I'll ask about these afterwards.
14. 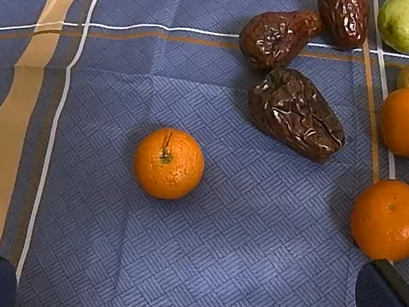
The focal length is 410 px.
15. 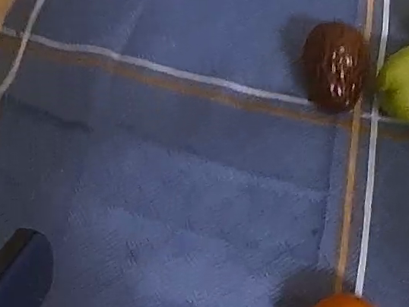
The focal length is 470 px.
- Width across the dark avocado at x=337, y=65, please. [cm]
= 3.5
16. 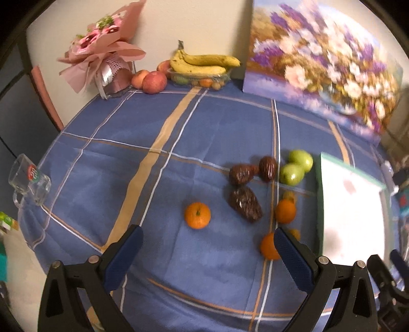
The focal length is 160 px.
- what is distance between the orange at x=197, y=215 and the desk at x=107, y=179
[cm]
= 18.4
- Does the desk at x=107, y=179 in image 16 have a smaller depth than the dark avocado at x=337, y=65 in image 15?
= No
